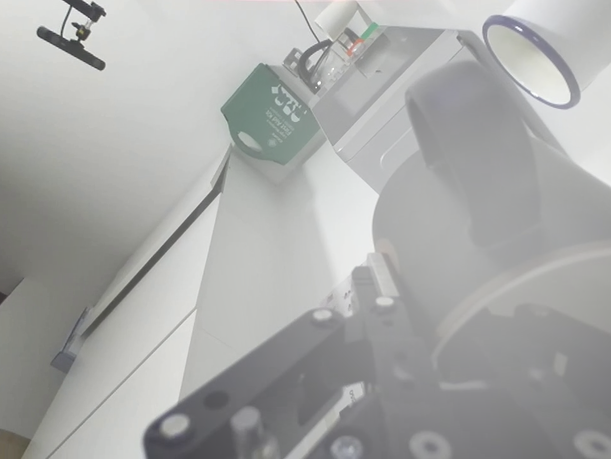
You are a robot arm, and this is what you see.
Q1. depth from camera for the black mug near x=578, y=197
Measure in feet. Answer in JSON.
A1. {"answer_ft": 0.4}

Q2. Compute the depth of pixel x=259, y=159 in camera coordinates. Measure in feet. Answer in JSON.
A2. {"answer_ft": 5.0}

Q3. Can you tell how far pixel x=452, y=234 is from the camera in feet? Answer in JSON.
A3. {"answer_ft": 0.4}

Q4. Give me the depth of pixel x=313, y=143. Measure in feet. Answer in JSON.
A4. {"answer_ft": 5.0}

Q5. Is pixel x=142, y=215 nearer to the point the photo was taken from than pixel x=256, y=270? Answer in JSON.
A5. {"answer": false}

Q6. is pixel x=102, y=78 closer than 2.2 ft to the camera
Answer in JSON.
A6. {"answer": false}

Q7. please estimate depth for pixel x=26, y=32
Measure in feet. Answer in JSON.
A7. {"answer_ft": 4.3}

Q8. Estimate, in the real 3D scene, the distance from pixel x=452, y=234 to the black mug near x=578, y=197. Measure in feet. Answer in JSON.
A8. {"answer_ft": 0.1}

